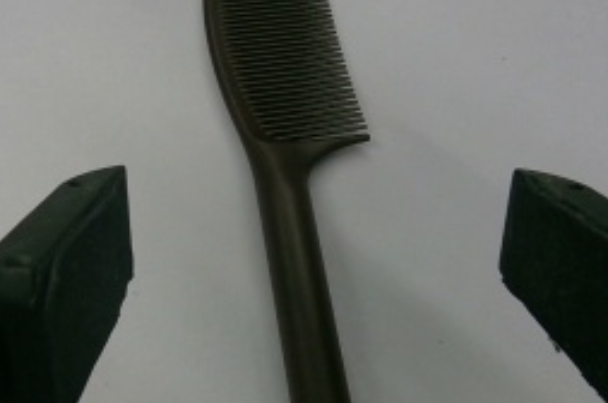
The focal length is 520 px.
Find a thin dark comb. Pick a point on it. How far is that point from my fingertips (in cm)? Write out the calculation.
Where the fingertips would meet: at (311, 195), depth ≈ 11.2 cm
Thin dark comb: at (284, 63), depth ≈ 20.2 cm
Ahead = object depth − fingertip depth = 20.2 − 11.2 = 9.0 cm
Right of the fingertips ≈ -0.3 cm
Down from the fingertips ≈ -4.6 cm
Straight-line distance = √(ahead² + right² + down²) = √(9.0² + (-0.3)² + (-4.6)²) = 10.1 cm
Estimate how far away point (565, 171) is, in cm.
19.8
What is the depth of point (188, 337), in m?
0.180
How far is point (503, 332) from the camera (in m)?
0.181
